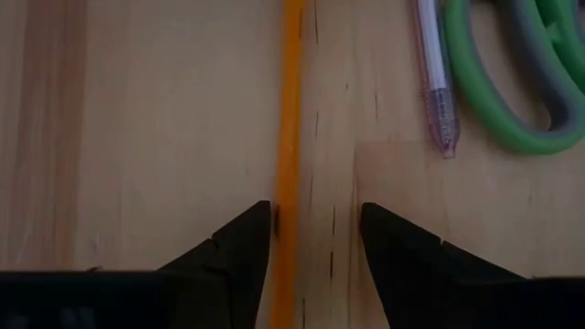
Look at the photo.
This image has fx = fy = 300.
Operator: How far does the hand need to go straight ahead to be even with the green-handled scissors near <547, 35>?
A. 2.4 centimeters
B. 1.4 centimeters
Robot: A
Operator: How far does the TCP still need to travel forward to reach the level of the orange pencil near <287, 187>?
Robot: 0.8 centimeters
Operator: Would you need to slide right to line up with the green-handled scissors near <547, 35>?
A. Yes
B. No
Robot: A
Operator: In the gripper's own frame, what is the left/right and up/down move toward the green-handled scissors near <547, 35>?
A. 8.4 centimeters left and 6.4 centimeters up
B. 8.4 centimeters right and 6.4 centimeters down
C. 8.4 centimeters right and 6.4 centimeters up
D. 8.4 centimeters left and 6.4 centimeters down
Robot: C
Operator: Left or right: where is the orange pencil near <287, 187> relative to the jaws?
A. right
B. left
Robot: B
